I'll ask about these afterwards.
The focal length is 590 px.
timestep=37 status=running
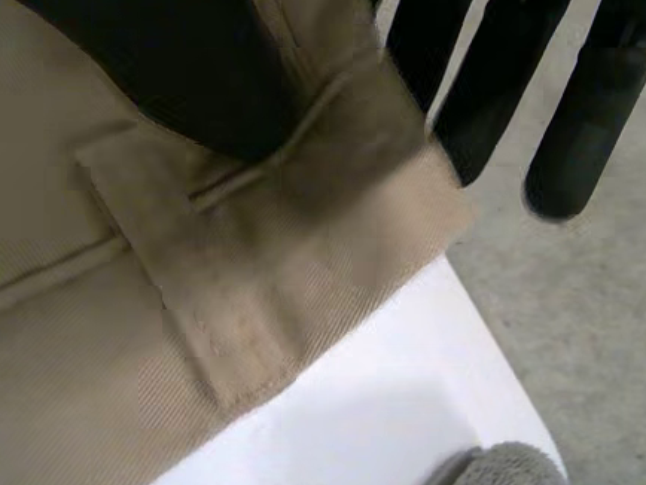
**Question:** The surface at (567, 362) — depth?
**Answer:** 55.6 cm

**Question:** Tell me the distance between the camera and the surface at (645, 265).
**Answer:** 50.7 cm

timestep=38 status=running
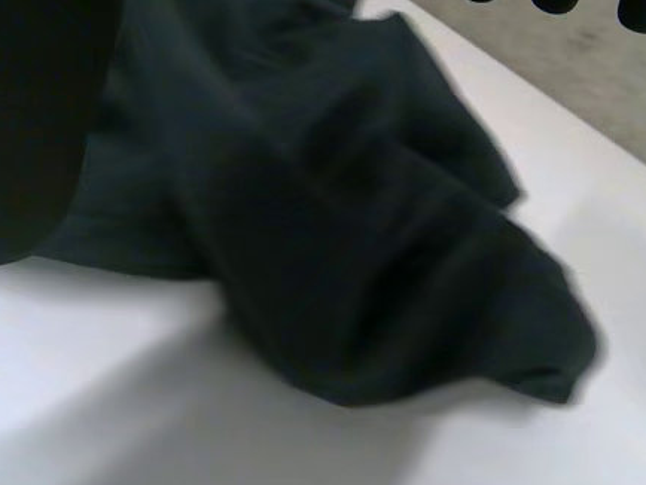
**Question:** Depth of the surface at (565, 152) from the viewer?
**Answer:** 51.7 cm

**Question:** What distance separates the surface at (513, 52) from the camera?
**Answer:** 65.4 cm

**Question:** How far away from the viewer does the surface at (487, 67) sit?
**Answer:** 62.2 cm

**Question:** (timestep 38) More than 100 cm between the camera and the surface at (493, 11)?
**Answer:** No

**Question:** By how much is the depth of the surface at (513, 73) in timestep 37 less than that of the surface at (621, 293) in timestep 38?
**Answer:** 22.1 cm

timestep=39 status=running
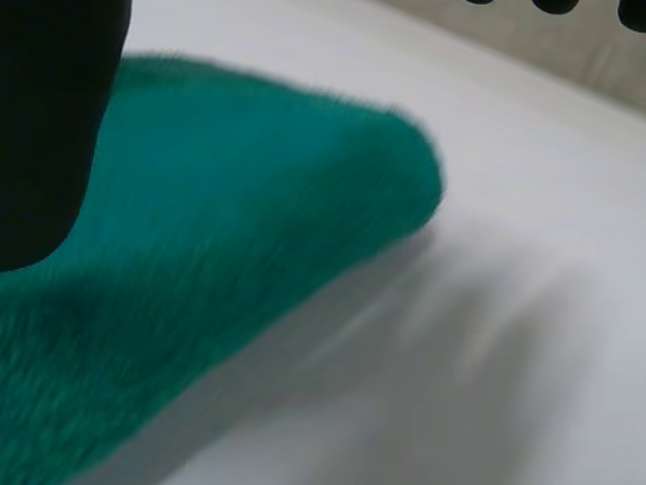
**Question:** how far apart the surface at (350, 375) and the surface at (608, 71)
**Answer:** 54.3 cm

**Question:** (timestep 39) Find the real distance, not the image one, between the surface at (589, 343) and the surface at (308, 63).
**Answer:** 32.4 cm

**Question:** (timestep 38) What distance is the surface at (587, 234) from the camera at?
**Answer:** 40.1 cm

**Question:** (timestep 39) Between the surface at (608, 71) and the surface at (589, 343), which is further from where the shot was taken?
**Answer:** The surface at (608, 71)

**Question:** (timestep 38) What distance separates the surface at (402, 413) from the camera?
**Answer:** 22.0 cm

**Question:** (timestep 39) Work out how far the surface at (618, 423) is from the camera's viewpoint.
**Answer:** 20.0 cm

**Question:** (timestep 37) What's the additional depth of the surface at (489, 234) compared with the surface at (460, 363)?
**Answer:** 9.6 cm

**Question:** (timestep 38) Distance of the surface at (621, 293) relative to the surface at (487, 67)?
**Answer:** 34.8 cm

